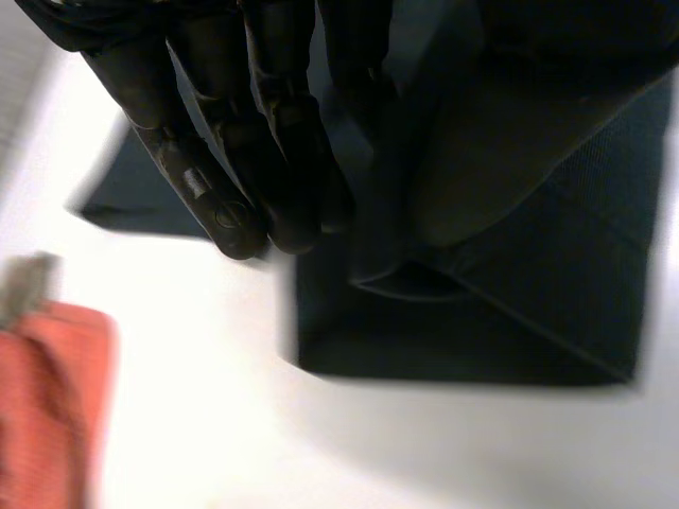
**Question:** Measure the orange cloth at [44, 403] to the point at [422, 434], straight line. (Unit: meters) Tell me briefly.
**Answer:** I'd say 0.278 metres.

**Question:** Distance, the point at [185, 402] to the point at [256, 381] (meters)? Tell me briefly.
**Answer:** Around 0.059 metres.

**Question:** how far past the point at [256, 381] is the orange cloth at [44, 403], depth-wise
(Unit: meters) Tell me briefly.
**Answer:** It's 0.054 metres deeper.

